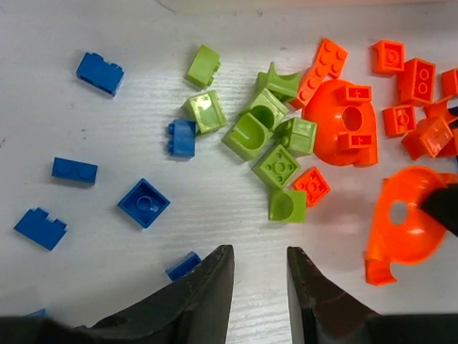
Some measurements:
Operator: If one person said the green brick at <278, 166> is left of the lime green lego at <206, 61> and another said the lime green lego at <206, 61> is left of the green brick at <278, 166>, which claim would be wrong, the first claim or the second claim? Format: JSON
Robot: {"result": "the first claim"}
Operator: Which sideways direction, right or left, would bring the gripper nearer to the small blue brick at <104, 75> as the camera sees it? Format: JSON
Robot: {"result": "left"}
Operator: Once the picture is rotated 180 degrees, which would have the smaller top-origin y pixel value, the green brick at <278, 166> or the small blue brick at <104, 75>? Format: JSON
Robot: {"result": "the green brick"}
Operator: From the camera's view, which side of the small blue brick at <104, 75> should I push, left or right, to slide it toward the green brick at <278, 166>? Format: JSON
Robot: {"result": "left"}
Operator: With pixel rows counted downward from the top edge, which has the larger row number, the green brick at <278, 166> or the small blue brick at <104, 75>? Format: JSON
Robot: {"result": "the green brick"}
